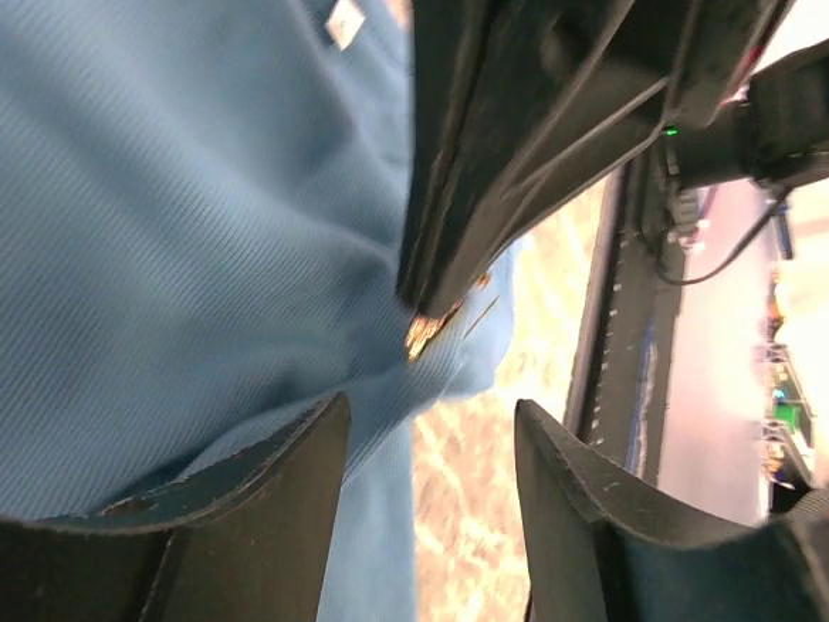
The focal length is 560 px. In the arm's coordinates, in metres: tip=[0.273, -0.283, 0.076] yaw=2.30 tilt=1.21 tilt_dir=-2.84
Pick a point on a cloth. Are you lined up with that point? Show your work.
Cloth: pixel (206, 162)
Spot straight below the gripper: (387, 410)
Gap right in the image ≈ -0.044 m
Gap up in the image ≈ 0.069 m
Image right, in the arm's axes = (cos(yaw), sin(yaw)) = (cos(2.30), sin(2.30)) = (-0.666, 0.746)
Image up, in the arm's axes = (-sin(yaw), cos(yaw)) = (-0.746, -0.666)
Move = gap right × image right + gap up × image up = -0.044 × (-0.666, 0.746) + 0.069 × (-0.746, -0.666) = (-0.022, -0.079) m
New position = tip + move = (0.273, -0.283) + (-0.022, -0.079) = (0.251, -0.362) m
Length of the move = √((-0.022)² + (-0.079)²) = 0.082 m
Lined up (within 0.02 m)? 0.082 ≥ 0.02, so no
